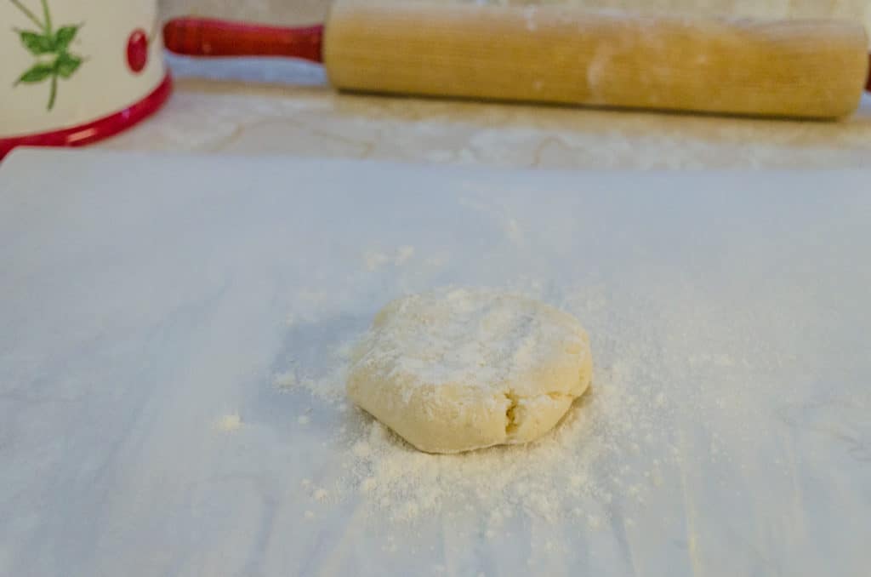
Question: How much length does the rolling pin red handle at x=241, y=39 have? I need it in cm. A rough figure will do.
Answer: 9 centimetres

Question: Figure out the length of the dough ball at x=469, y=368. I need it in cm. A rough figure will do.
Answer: 9 centimetres

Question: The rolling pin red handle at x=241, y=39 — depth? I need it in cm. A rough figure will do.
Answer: 73 centimetres

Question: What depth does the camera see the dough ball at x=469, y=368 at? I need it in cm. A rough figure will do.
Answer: 45 centimetres

